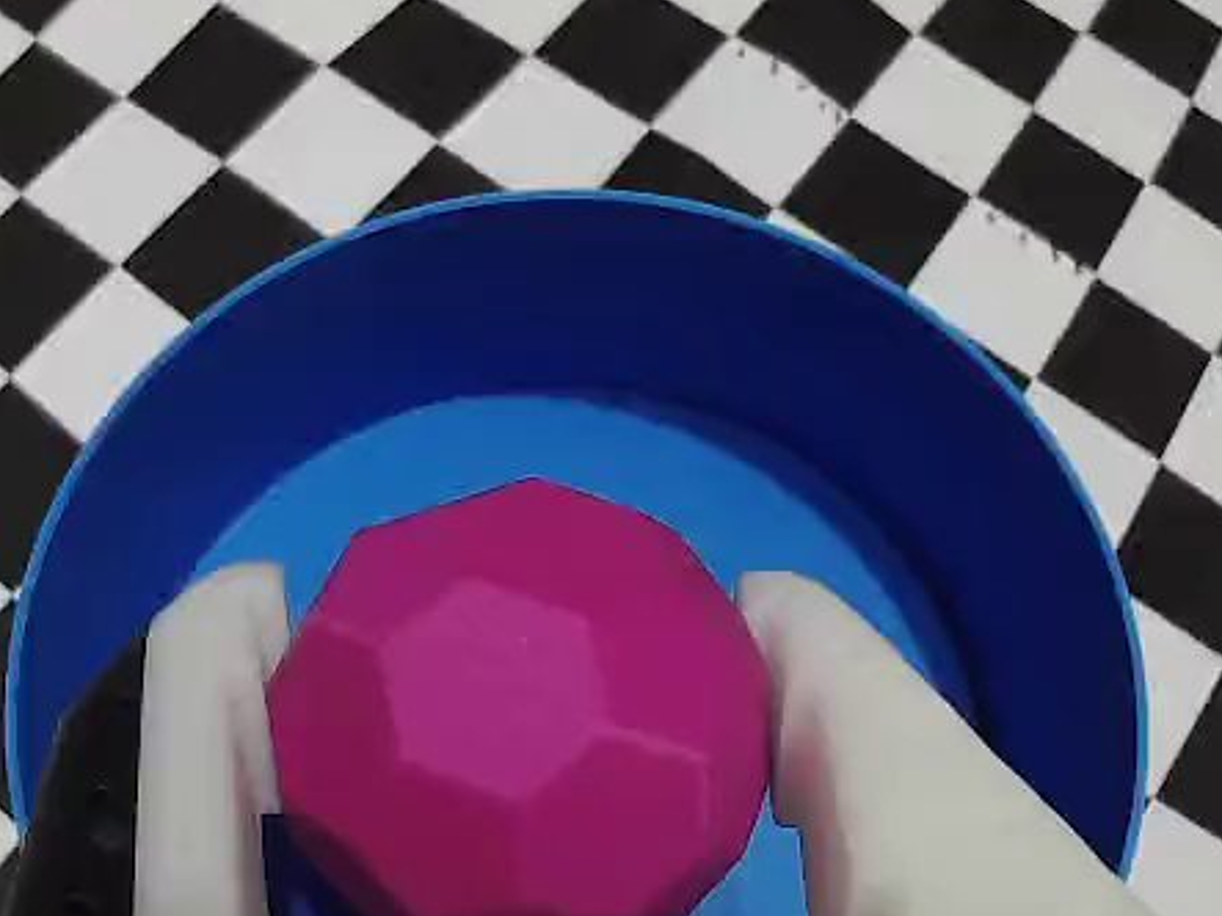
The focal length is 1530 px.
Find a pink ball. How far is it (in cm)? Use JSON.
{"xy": [517, 691], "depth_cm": 9.9}
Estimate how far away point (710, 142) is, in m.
0.200
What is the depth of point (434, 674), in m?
0.100
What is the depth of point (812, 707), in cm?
10.2
